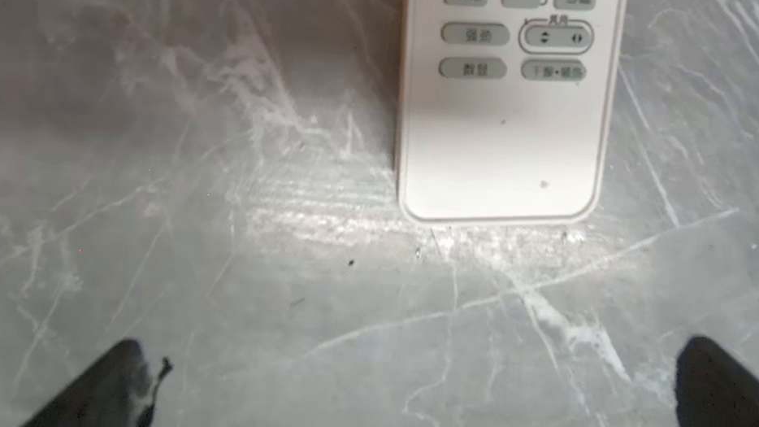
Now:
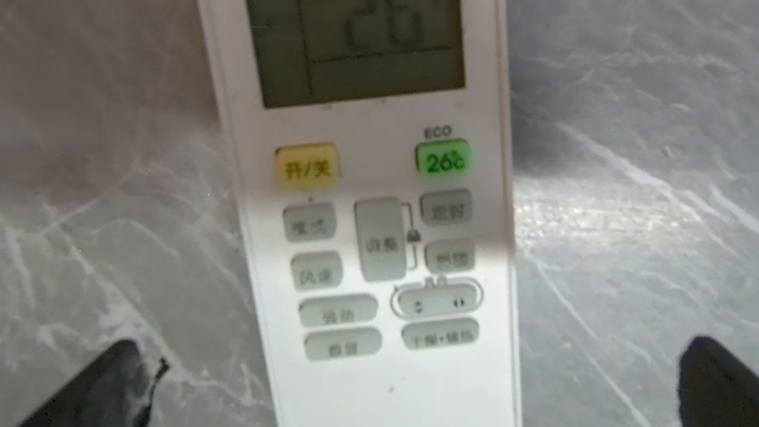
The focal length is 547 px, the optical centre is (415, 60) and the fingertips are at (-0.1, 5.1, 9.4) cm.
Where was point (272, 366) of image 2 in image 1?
[409, 79]
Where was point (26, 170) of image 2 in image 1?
out of view
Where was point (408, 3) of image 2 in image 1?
out of view
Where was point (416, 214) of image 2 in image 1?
out of view
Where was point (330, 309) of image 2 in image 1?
[472, 28]
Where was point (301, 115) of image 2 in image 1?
out of view
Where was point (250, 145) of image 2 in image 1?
out of view
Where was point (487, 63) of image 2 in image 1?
out of view
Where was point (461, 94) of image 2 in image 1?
out of view
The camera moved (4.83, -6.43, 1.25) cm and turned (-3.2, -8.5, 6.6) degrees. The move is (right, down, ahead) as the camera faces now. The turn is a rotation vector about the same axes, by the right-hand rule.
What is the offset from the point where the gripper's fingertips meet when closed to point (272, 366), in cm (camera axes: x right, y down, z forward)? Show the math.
Match in image 1: (409, 79)
Lens distortion: small
Without the rotation = (409, 79) rotated by (3.2, 8.5, -6.6) degrees = (491, 44)
Shift in y = 44 - 366 = -322 px
Pixels from centre = 44 - 60 = -16 px
Depth = (focal length · move down - pixels from centre · move ahead) / shift = (547 · (-6.43) - (-16) · 1.25) / (-322) = (-3517.21 - (-20)) / (-322) = -3497.21 / (-322) = 10.9 cm
Right of the camera ≈ -2.8 cm
Down from the camera ≈ 5.7 cm
Offset = (right, down, depth) - fingertips = (-2.8, 5.7, 10.9) - (-0.1, 5.1, 9.4) = (-2.7, 0.6, 1.5) cm
Between the fingers? maybe
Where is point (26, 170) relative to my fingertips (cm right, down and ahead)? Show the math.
Match in image 1: out of view, so can't triangulate
Depth by eye ≈ 12.0 cm
Right of the camera = (x - centre x) · depth / focal length = (26 - 415) · 12.0 / 547 = -8.5 cm
Down from the camera = (y - centre y) · depth / focal length = (170 - 60) · 12.0 / 547 = 2.4 cm
Offset = (right, down, depth) - fingertips = (-8.5, 2.4, 12.0) - (-0.1, 5.1, 9.4) = (-8.4, -2.7, 2.6) cm
Between the fingers? no
